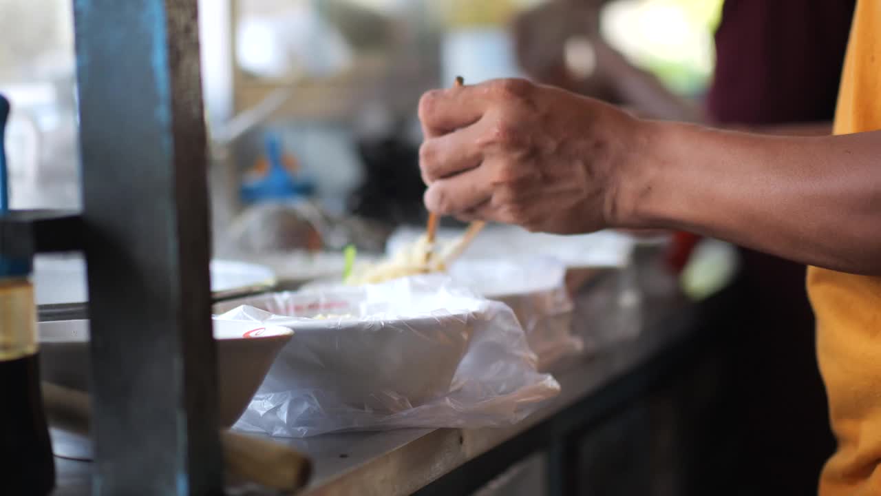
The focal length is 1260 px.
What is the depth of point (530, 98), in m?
0.887
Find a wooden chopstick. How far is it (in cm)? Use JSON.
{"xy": [433, 215], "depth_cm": 101.2}
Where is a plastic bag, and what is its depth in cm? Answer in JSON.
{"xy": [392, 359], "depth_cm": 78.0}
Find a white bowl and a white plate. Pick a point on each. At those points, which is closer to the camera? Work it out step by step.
White bowl: at (363, 348), depth ≈ 77.0 cm
White plate: at (76, 289), depth ≈ 103.5 cm
Compare the depths: 77.0 < 103.5
Closer to the camera: white bowl
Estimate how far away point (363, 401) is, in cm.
79.5
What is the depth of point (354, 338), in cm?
76.4
